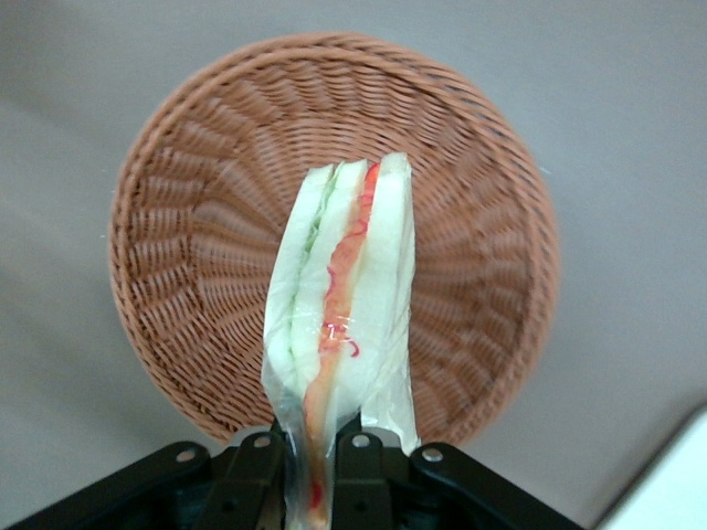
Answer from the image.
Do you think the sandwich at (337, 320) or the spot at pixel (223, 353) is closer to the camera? sandwich at (337, 320)
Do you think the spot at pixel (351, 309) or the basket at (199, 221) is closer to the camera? spot at pixel (351, 309)
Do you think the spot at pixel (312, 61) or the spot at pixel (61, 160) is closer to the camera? spot at pixel (312, 61)
